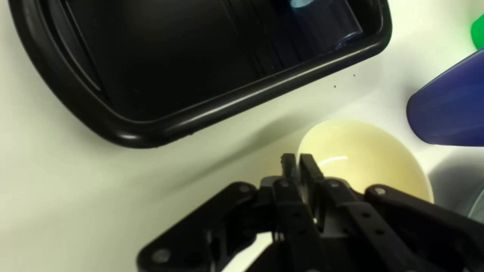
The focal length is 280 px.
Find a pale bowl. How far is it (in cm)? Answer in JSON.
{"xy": [363, 155], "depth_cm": 18.8}
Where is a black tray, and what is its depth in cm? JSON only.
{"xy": [227, 108], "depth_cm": 16.7}
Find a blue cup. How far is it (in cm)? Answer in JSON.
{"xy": [450, 107], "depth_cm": 20.3}
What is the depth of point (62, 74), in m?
0.142
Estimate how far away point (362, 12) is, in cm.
22.9
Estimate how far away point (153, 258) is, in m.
0.084
